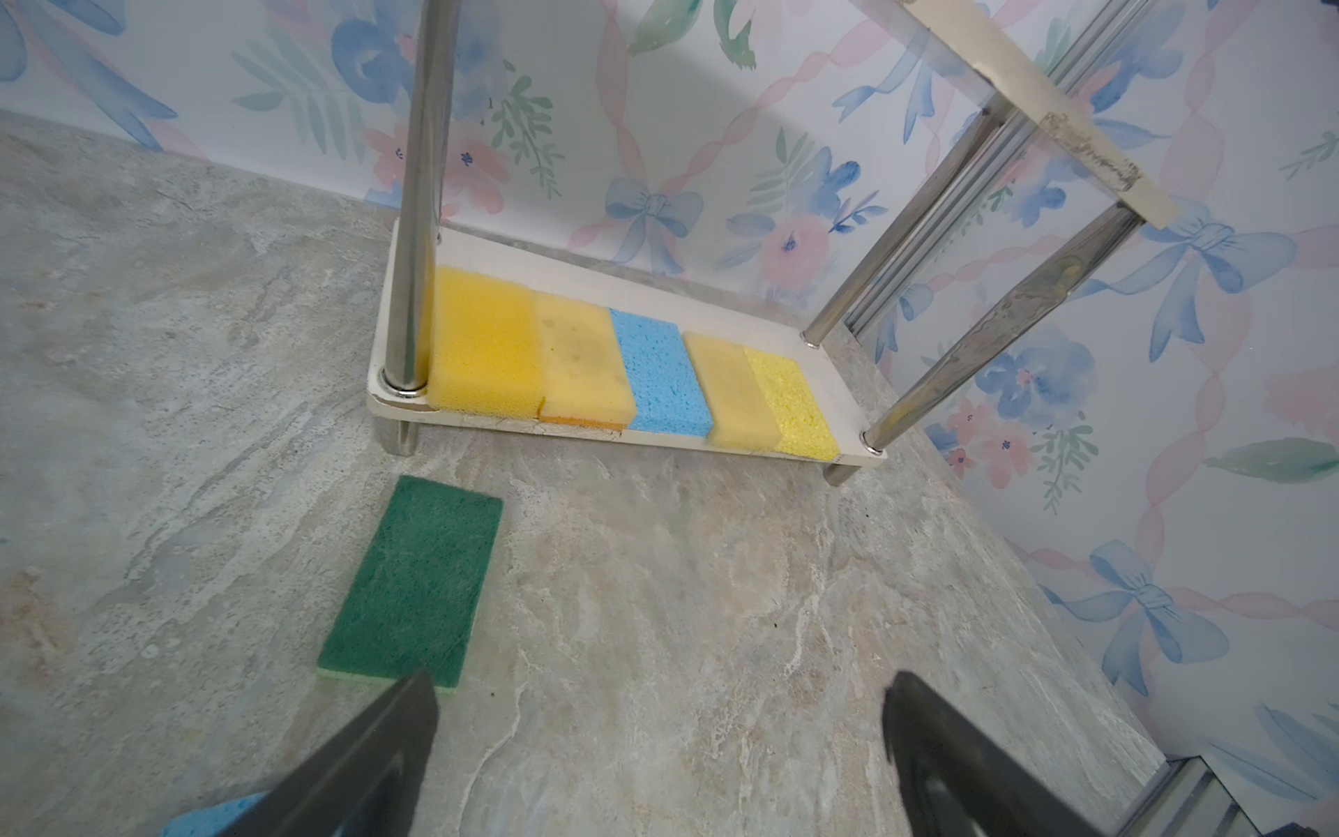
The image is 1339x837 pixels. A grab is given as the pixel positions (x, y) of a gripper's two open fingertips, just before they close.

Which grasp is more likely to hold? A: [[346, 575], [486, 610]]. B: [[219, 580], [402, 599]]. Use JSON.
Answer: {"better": "A", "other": "finger_hits_object"}

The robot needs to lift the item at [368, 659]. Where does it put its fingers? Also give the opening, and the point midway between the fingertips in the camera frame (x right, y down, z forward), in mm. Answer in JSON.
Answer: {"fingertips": [[344, 564], [495, 595]], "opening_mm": 89, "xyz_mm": [-147, 88, 293]}

